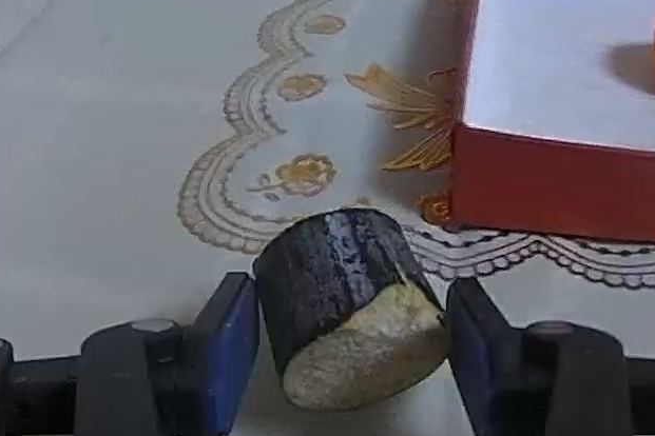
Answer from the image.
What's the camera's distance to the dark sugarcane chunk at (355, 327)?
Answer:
5 in
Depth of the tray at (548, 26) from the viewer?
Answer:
13 in
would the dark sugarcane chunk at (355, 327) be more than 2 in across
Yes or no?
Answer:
No
